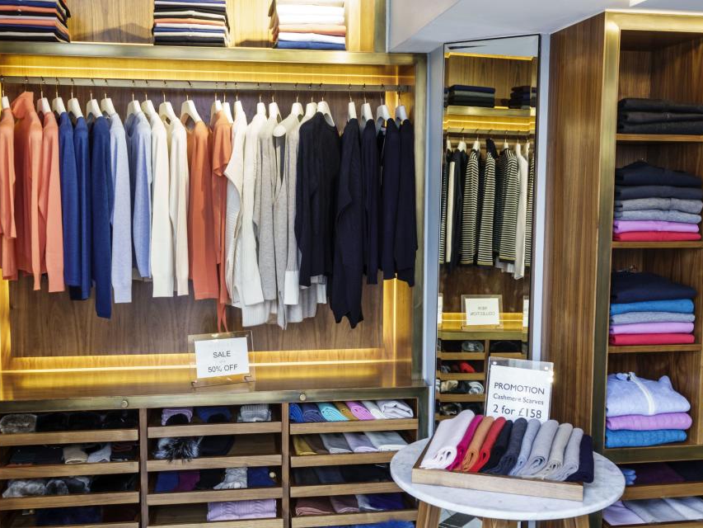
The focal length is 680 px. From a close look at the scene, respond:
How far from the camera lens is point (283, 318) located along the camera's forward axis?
310 centimetres

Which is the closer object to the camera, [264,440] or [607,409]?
[607,409]

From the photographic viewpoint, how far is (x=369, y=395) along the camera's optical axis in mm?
3019

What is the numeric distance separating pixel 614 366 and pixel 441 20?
1.61 m

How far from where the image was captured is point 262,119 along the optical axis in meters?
3.06

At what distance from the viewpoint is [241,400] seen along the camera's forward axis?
9.58 ft

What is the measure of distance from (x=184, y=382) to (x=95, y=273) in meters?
0.62

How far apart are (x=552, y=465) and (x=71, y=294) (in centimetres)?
211

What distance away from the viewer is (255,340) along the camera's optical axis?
346 centimetres

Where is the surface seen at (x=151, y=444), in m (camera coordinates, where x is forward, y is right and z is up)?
(2.99, -0.87, -0.78)

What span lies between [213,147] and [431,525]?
1783 millimetres

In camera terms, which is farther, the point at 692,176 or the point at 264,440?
the point at 264,440

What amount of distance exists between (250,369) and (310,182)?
90cm

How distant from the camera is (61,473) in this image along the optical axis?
9.23 ft

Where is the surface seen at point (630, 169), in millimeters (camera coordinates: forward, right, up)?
(2612, 1070, 361)

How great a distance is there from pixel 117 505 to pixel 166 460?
0.35 metres

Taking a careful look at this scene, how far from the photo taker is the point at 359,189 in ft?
9.66

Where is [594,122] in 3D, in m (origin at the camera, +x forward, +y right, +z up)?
(2.44, 0.87, 0.51)

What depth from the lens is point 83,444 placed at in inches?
117

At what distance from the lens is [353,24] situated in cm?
330

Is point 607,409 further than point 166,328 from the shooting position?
No
